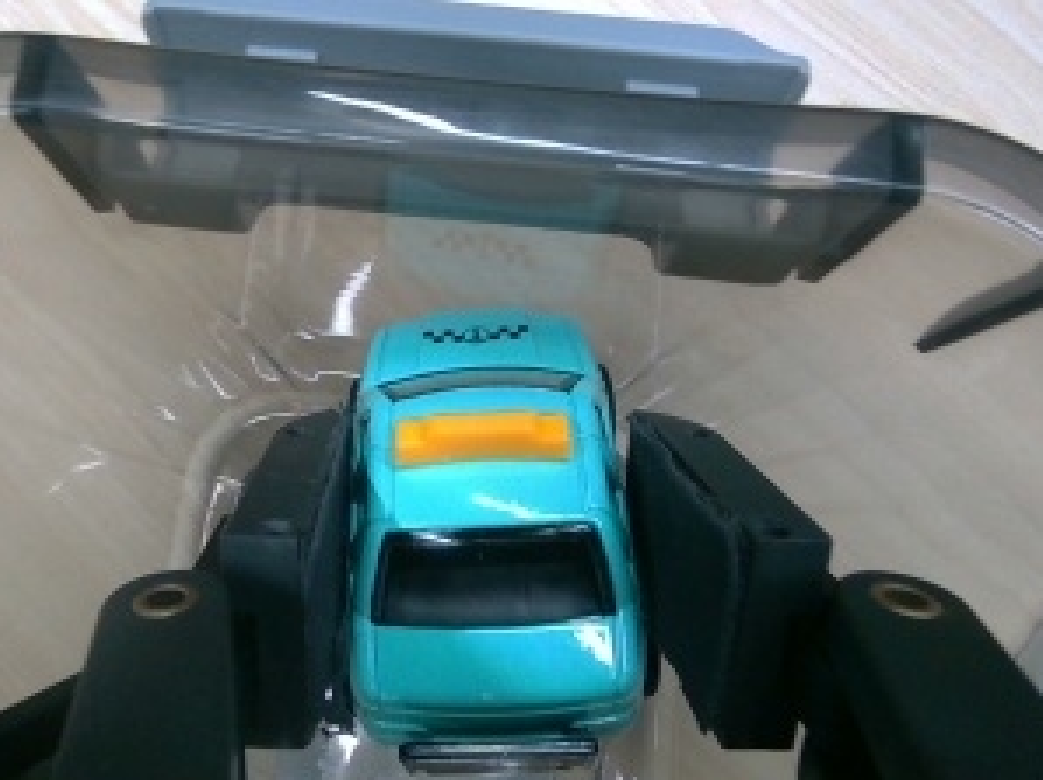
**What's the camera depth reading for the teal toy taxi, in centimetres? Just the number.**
8

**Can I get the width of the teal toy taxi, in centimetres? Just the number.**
3

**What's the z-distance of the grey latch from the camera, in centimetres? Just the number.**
10

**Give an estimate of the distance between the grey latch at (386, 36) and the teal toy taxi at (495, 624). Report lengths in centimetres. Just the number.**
7

